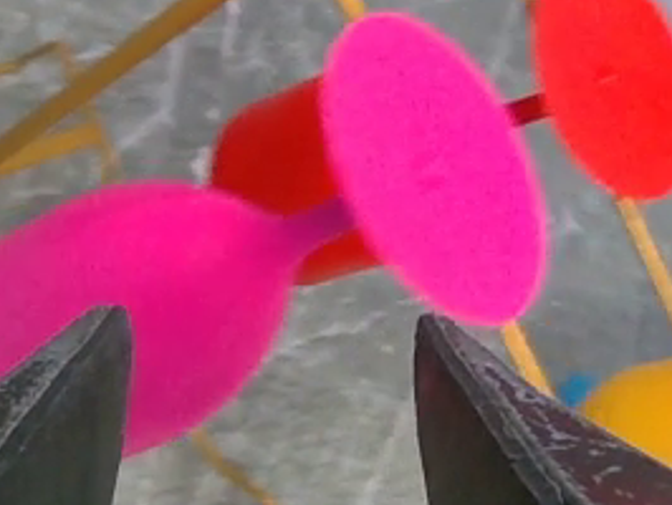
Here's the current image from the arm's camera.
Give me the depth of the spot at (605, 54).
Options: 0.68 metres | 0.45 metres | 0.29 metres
0.29 metres
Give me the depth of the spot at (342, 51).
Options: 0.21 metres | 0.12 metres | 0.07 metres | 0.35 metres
0.21 metres
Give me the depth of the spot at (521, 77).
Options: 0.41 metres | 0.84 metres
0.84 metres
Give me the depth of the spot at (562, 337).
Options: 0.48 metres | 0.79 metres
0.79 metres
